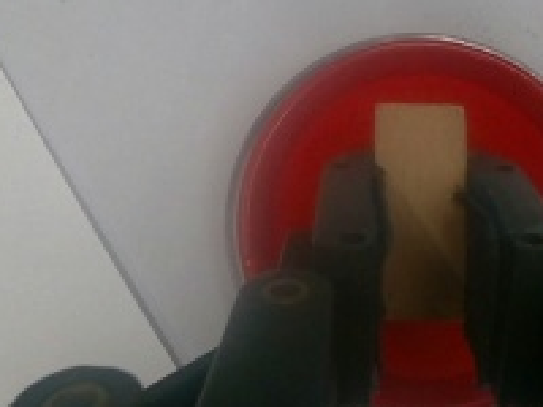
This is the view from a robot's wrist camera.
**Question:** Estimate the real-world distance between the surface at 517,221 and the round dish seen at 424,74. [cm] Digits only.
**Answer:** 5.3

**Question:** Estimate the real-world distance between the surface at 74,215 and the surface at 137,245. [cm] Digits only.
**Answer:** 1.5

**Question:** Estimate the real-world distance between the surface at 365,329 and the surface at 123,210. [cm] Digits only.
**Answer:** 7.3

